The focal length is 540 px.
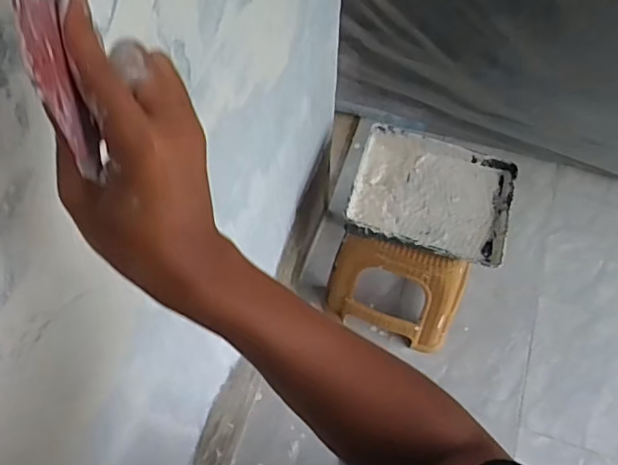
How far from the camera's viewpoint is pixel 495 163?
4.029 ft

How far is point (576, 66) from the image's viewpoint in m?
1.271

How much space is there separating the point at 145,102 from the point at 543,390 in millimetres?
1515

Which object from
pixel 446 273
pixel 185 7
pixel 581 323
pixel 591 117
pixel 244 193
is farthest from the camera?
pixel 581 323

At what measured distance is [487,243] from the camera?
1.174 m

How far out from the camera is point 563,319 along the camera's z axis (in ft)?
5.284

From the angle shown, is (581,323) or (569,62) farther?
(581,323)

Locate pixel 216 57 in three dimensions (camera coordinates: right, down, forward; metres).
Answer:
(-0.098, -0.187, 0.582)

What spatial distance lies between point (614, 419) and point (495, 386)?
322 millimetres

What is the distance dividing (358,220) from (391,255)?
0.117 metres

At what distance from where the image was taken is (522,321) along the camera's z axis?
1578 millimetres

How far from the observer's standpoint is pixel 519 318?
5.180ft

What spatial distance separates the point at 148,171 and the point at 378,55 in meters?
1.366

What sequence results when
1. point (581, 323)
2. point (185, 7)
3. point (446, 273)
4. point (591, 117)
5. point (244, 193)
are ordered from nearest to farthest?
point (185, 7) < point (244, 193) < point (446, 273) < point (591, 117) < point (581, 323)

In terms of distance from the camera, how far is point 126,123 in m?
0.250

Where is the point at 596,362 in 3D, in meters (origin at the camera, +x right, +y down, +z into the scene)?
(0.837, 0.377, 1.546)

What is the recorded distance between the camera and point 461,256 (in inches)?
44.61

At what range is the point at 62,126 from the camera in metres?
0.239

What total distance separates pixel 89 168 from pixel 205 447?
91.1 cm

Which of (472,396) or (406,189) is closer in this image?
(406,189)

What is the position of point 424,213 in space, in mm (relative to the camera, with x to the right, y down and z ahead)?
(260, -44, 1210)

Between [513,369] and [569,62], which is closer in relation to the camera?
[569,62]

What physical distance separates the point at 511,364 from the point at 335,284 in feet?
1.830
